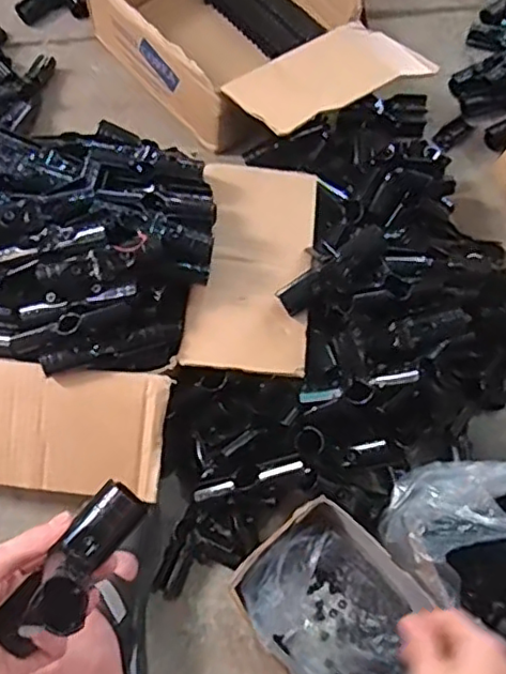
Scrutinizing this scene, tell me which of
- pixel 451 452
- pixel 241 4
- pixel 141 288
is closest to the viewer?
pixel 141 288

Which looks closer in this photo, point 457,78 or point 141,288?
point 141,288

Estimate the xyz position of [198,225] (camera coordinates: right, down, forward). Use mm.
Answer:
(-59, -118, 686)

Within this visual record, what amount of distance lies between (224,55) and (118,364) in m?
0.635

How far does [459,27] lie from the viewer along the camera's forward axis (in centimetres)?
106.2

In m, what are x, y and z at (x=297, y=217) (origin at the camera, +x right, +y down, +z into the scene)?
(0.051, -0.140, 0.768)

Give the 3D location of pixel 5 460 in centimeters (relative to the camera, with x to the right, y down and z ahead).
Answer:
(-26.8, 13.4, 68.8)

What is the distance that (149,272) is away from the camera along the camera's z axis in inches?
25.87

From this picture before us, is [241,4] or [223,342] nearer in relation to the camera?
[223,342]

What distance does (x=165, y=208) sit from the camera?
2.264 feet

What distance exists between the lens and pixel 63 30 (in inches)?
41.78

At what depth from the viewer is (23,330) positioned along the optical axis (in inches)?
26.52

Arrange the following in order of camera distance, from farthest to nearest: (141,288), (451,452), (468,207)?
(468,207)
(451,452)
(141,288)

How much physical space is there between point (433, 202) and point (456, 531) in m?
0.440

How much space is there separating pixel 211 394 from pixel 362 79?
43.9 cm

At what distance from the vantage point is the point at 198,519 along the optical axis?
0.737 m

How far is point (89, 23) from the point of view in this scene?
106.3 centimetres

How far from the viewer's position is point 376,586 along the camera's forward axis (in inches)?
27.95

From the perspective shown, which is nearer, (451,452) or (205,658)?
(205,658)

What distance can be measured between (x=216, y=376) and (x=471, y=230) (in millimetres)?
436

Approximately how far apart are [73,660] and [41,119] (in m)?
0.766

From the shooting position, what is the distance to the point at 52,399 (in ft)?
2.236

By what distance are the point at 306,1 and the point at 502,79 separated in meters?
0.314
